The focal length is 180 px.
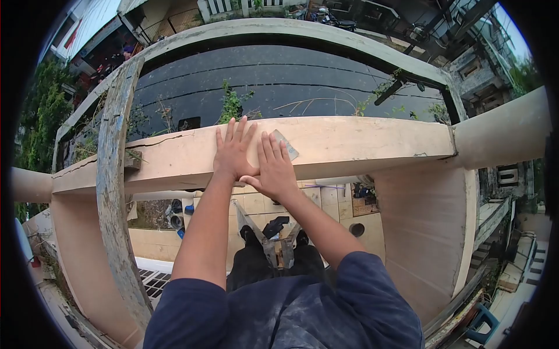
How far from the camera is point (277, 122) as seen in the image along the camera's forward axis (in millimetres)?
500

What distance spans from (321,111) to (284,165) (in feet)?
1.699

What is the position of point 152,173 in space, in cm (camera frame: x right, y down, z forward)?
(-42.4, -0.3, 45.1)

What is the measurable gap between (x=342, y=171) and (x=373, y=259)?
5.461 feet

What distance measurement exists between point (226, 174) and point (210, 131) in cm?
16.9

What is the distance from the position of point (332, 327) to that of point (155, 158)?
0.629 m

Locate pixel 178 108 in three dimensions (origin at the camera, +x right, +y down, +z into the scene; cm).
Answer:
(-58.7, -36.3, 80.4)

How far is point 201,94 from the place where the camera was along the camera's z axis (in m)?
0.817

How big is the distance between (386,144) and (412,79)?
0.847 m

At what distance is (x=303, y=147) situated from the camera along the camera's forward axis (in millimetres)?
492

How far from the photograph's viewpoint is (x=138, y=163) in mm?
444

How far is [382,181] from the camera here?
1391 mm

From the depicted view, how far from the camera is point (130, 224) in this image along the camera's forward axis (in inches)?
129.33

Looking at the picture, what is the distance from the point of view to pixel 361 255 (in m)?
0.348

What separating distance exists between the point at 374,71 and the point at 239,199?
3347 mm

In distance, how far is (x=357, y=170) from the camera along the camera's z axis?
5.542ft

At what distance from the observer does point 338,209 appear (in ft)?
12.816

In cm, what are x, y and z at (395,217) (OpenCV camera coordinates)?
(85.4, 33.1, 116.0)
